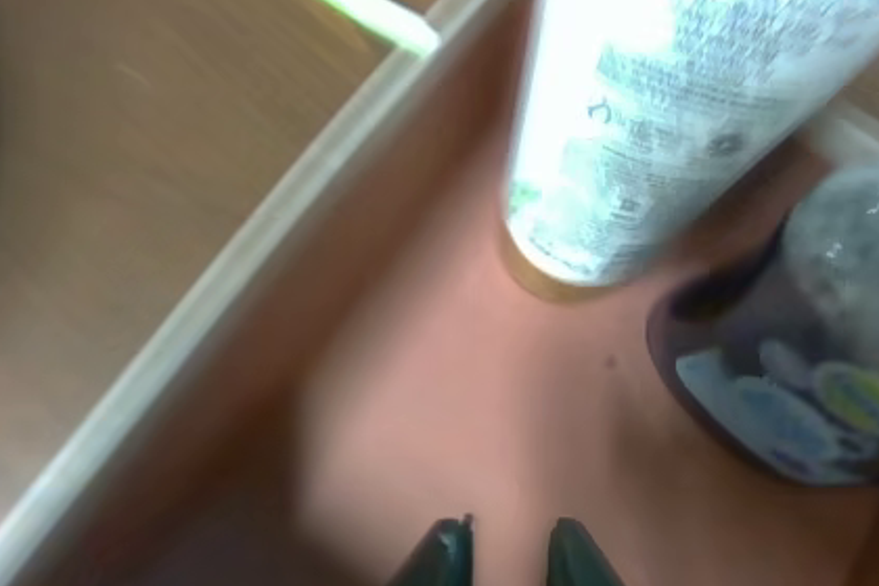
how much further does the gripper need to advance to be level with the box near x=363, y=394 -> 11.5 cm.
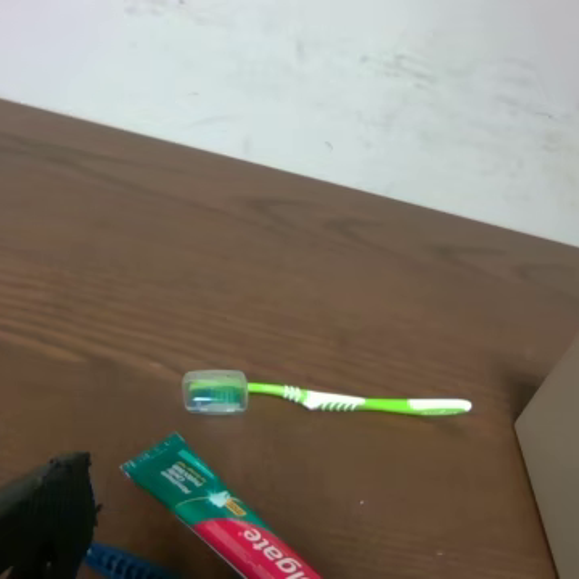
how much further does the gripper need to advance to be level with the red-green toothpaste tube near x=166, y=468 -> 12.2 cm.
